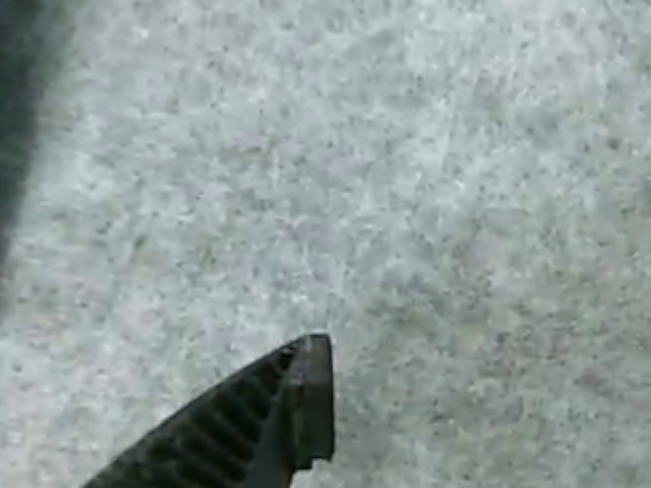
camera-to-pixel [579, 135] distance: 0.14 m
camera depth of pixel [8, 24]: 0.14 m
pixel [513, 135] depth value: 0.14 m
